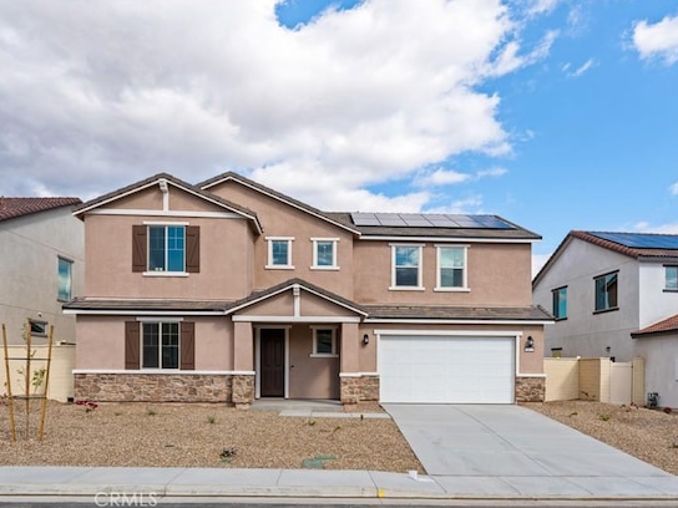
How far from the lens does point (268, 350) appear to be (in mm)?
20493

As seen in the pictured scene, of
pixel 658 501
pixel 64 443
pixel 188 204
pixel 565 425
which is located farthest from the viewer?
pixel 188 204

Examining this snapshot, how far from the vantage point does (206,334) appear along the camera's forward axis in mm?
18847

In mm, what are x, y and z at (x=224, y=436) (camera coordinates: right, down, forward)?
(-2508, 4014, 13834)

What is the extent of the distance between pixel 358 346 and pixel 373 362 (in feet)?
2.83

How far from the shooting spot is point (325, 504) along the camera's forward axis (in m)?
9.28

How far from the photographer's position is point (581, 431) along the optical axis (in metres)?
15.7

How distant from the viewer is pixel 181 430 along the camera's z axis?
570 inches

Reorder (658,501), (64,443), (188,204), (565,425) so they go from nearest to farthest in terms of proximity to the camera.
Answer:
(658,501) → (64,443) → (565,425) → (188,204)

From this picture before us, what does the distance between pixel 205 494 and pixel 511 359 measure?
43.5 feet

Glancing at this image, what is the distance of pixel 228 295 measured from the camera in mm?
19306

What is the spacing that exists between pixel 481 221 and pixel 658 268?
6.29 metres

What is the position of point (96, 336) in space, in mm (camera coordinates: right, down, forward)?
(-7223, 2469, 18699)

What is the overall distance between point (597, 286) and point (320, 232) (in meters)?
11.8

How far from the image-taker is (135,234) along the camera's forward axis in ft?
63.0

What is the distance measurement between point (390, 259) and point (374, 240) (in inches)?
33.8

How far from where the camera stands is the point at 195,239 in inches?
760

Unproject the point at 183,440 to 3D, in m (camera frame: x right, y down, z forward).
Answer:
(-3.29, 3.95, 13.35)

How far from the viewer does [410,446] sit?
13.4 m

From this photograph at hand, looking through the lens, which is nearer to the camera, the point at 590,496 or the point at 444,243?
the point at 590,496

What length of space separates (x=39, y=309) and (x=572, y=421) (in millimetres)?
19277

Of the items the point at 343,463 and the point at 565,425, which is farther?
the point at 565,425
